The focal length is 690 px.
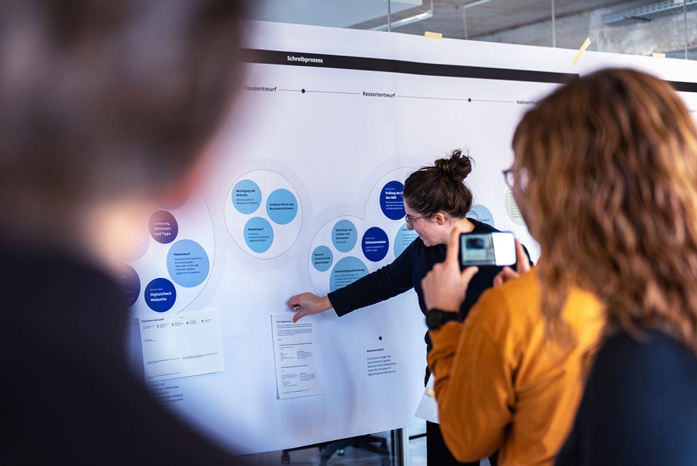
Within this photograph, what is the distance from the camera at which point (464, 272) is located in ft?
6.00

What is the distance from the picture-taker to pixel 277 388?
2898 mm

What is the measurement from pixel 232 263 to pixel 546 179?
1.80m

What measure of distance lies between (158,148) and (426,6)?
4005 mm

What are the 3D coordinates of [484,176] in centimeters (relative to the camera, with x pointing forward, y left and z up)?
(350, -69, 29)

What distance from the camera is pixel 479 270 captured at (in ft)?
9.43

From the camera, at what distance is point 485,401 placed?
1488 mm

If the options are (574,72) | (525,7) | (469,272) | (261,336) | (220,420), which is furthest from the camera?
(525,7)

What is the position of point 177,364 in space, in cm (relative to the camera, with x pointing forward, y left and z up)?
(270, 67, -51)

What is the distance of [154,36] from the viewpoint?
0.27 meters

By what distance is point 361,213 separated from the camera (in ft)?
10.4

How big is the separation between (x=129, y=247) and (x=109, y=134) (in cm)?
5

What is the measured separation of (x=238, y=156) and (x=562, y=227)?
179 cm

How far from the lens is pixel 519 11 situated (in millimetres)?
7078

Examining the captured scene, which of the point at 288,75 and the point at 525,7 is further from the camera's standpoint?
the point at 525,7

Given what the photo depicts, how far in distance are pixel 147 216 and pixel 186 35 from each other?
0.25 feet

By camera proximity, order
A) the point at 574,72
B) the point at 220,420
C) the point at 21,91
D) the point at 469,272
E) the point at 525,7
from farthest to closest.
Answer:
1. the point at 525,7
2. the point at 574,72
3. the point at 469,272
4. the point at 220,420
5. the point at 21,91

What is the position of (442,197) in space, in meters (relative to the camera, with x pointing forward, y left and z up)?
(2.91, -0.40, 0.15)

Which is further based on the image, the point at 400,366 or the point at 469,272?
the point at 400,366

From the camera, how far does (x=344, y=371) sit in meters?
3.06

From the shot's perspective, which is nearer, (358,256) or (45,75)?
(45,75)

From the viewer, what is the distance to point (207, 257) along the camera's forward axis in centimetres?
281

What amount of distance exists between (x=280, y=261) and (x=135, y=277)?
29.9 inches
